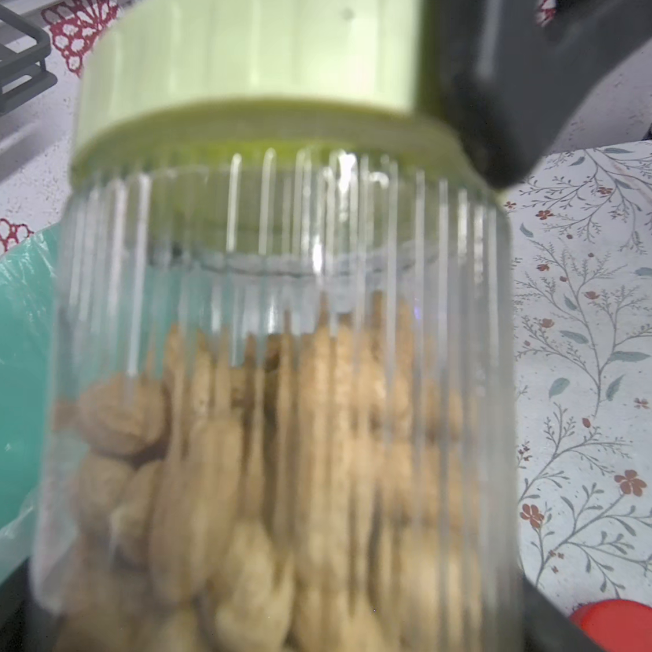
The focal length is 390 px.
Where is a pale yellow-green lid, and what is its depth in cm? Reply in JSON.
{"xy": [298, 33], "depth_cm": 4.9}
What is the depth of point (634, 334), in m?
0.364
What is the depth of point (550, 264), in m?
0.449
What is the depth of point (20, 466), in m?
0.265
